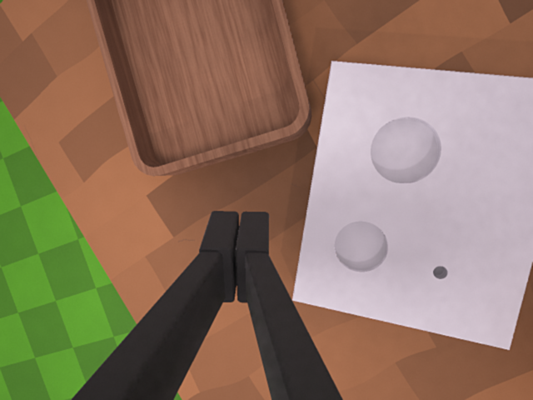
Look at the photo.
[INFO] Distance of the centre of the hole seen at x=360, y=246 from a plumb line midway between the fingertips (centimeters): 4.8
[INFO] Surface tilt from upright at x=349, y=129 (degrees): 90
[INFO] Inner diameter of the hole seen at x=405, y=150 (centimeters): 2.8
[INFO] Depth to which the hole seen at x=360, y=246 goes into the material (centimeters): 0.3
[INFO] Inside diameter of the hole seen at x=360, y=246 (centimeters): 2.3
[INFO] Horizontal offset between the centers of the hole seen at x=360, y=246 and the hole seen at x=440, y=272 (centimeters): 3.4
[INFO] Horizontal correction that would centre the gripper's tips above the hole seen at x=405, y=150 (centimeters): 7.2
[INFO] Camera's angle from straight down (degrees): 13
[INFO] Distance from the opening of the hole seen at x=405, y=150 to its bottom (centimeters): 0.5
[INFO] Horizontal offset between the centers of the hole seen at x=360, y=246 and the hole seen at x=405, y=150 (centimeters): 4.5
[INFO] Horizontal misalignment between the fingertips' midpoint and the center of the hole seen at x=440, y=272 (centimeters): 8.2
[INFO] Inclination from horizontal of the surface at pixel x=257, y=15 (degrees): 0
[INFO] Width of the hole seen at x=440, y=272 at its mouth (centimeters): 0.6
